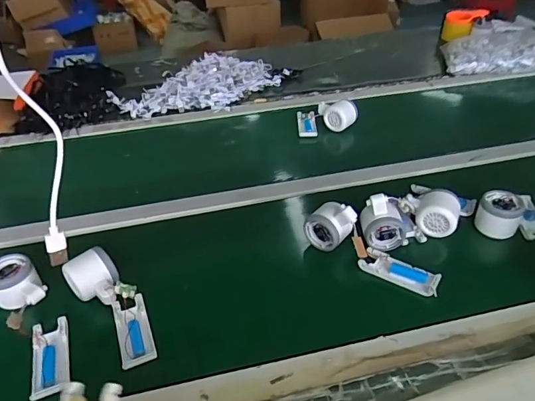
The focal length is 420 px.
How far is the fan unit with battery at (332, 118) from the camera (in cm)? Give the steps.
Opposite edges: (297, 123), (358, 112)
Physical span ≈ 13.7 cm
Apparent span = √((358 − 297)² + (123 − 112)²) = 62 px
Distance from the camera = focal length × physical span / apparent span = 420 × 13.7 / 62 = 92.8 cm
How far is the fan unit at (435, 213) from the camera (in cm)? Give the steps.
Opposite edges: (438, 188), (438, 238)
Physical span ≈ 7.5 cm
Apparent span = 238 − 188 = 50 px
Distance from the camera = focal length × physical span / apparent span = 420 × 7.5 / 50 = 63.0 cm
